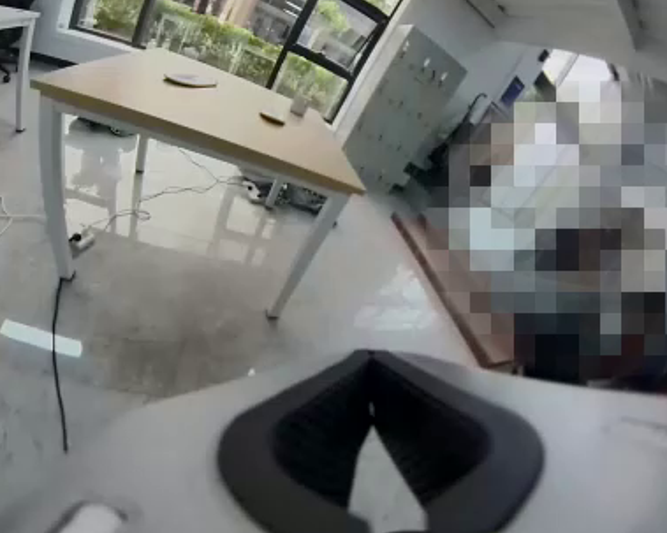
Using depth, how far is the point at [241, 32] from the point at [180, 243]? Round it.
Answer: 261cm.
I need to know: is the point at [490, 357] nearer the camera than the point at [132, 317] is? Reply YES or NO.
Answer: NO.
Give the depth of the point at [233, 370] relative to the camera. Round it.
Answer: 93cm.
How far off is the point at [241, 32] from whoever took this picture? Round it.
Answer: 214cm.
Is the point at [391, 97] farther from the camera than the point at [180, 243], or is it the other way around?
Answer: The point at [391, 97].
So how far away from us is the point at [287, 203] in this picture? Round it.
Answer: 189cm.
